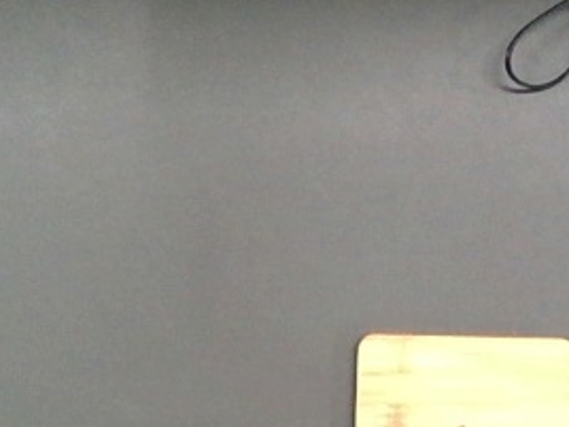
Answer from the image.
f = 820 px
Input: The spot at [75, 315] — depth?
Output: The spot at [75, 315] sits about 601 mm away.
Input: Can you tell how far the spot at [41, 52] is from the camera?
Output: Its depth is about 601 mm.
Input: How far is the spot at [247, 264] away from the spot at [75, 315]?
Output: Around 128 mm.
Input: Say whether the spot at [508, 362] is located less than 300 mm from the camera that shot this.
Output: No
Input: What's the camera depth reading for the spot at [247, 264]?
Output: Its depth is about 594 mm.
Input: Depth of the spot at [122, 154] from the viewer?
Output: 599 mm from the camera.
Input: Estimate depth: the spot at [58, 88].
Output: I'd estimate 601 mm.
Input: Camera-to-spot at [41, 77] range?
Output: Its depth is about 601 mm.
